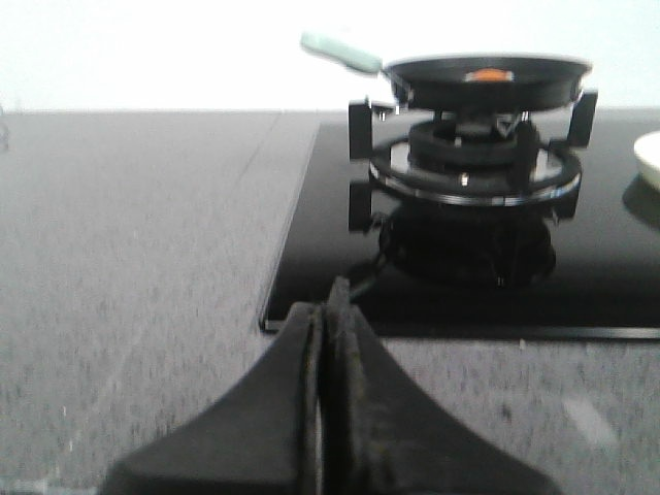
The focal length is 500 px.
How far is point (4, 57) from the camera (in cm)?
70.0
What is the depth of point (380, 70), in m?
0.39
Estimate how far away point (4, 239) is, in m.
0.36
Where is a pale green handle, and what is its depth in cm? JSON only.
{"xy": [320, 43], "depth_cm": 36.2}
